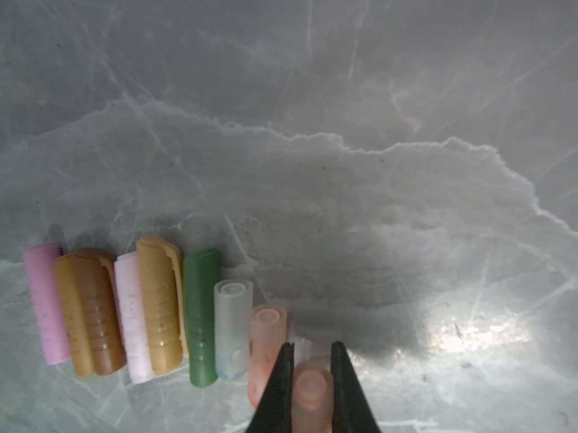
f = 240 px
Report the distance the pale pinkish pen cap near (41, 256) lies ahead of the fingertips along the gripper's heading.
Roughly 3.8 centimeters.
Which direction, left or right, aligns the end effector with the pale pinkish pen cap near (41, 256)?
Left.
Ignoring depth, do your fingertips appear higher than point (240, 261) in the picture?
No.
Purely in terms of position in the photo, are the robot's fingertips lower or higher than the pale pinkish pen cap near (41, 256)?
Lower.
